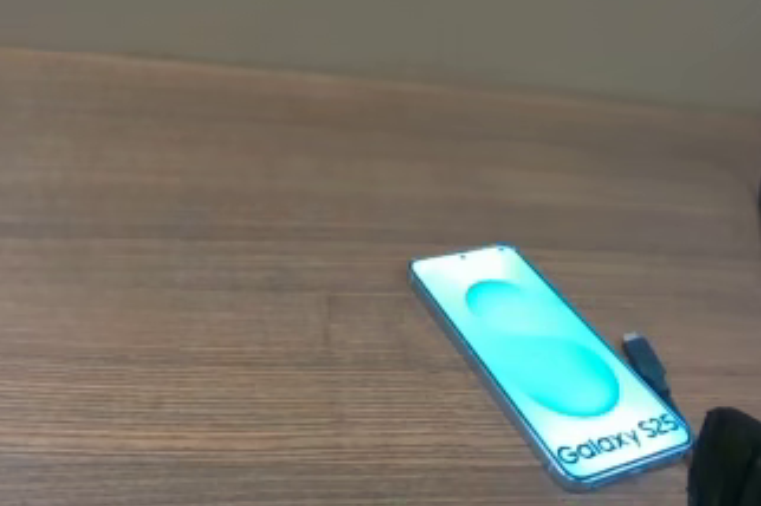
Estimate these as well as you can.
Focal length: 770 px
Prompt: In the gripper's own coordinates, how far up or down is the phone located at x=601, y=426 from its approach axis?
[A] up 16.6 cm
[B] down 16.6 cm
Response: [B] down 16.6 cm

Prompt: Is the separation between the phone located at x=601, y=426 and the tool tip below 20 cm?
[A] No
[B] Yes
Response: [A] No

